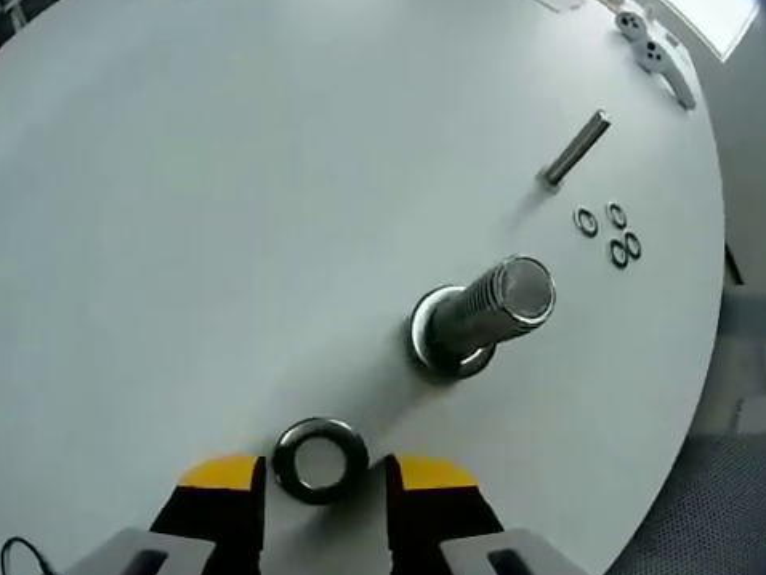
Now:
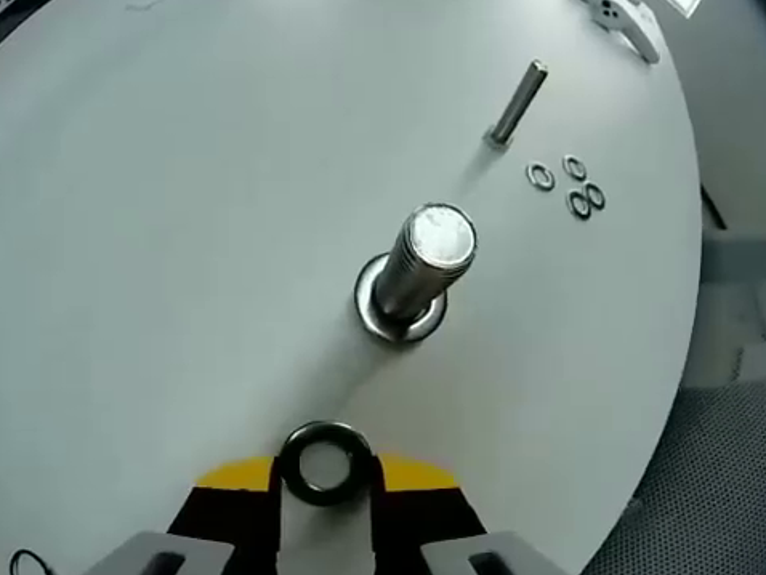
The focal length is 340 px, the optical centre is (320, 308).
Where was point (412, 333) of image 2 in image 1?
[463, 369]
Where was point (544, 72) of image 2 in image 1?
[606, 123]
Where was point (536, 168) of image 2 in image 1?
[582, 213]
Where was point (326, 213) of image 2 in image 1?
[384, 236]
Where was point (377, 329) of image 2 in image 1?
[426, 361]
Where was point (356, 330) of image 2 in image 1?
[403, 359]
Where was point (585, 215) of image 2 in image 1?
[622, 264]
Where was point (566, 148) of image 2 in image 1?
[611, 194]
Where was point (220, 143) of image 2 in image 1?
[278, 146]
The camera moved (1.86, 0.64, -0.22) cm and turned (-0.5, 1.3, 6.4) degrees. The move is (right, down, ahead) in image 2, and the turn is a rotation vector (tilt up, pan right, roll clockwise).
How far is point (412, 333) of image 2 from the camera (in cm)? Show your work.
Match in image 1: (463, 369)
Lens distortion: too large to triangulate
Depth: about 12.6 cm
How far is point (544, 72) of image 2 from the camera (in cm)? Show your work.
Match in image 1: (606, 123)
Lens distortion: too large to triangulate
Depth: about 9.8 cm
